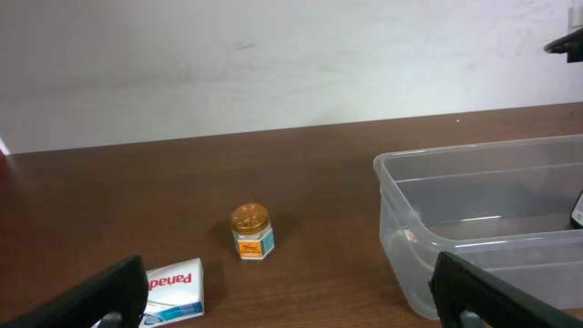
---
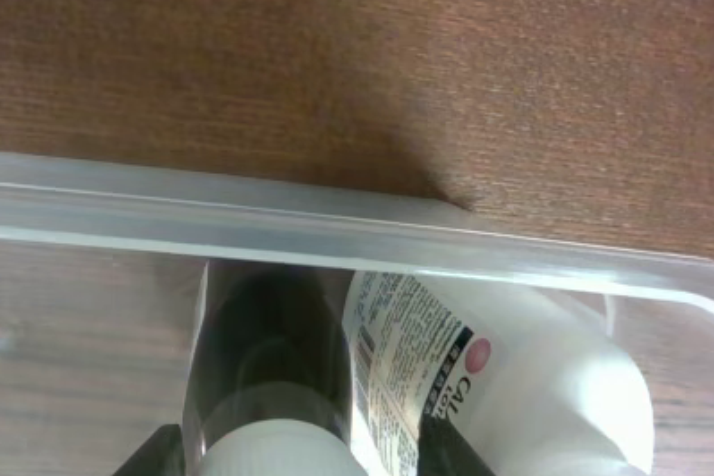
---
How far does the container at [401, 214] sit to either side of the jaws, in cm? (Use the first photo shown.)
right by 8.4
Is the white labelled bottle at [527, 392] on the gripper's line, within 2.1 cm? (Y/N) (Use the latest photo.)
N
